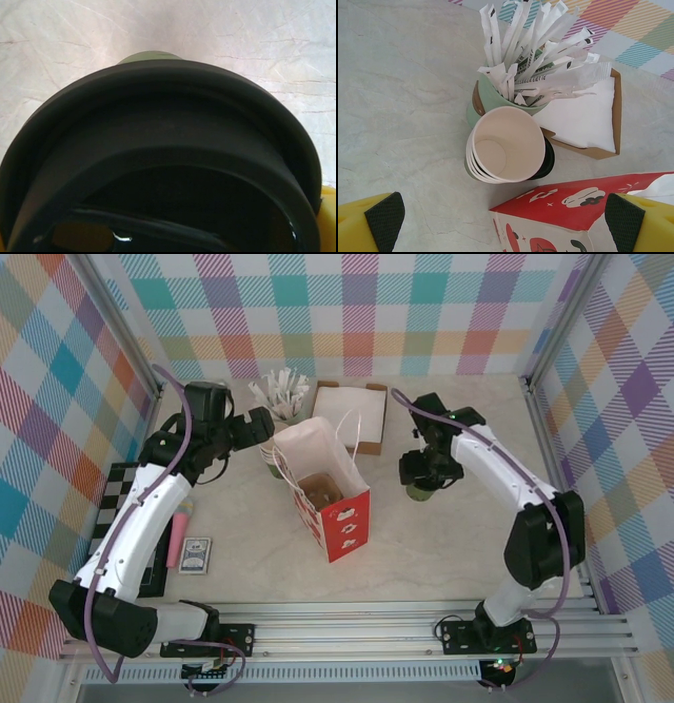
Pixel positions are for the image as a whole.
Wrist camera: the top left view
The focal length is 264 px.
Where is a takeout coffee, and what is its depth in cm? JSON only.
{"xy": [159, 128], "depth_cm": 5.3}
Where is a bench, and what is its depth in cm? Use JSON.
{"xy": [214, 1], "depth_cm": 19.9}
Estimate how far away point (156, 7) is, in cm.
19.9
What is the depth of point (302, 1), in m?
0.199
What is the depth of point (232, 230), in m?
0.064
